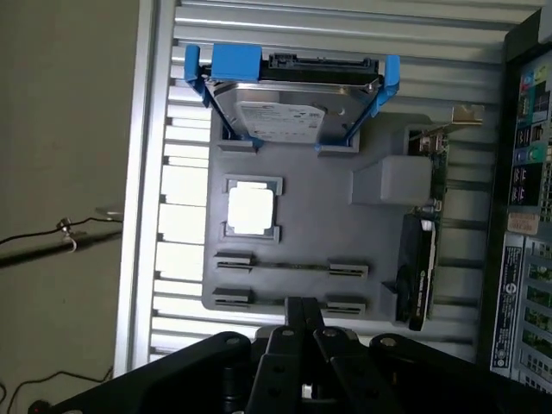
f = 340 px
[request] Could you figure out which of the hard drive near x=294, y=116 and the square processor near x=251, y=209 is farther away?
[reply] The square processor
[request] How far does the ram near x=289, y=266 lie from the point of view of this shot? No need to be exact. Spell it out.
[reply] Three hundred thirty-six millimetres
[request] Please tell me the depth of the grey holder near x=318, y=208 as seen from the camera. No need to be exact. Spell it out.
[reply] Three hundred thirty-six millimetres
[request] In this picture, how far from the camera is the spot at x=15, y=114? No need to be exact. Spell it out.
[reply] One thousand one hundred ninety-six millimetres
[request] How far is the square processor near x=251, y=209 away from the grey holder near x=318, y=208? No need to be exact. Spell it out.
[reply] Sixty-seven millimetres
[request] I'd like the distance from the camera to the spot at x=504, y=58. No need to be exact. Spell it out.
[reply] Three hundred twenty-three millimetres
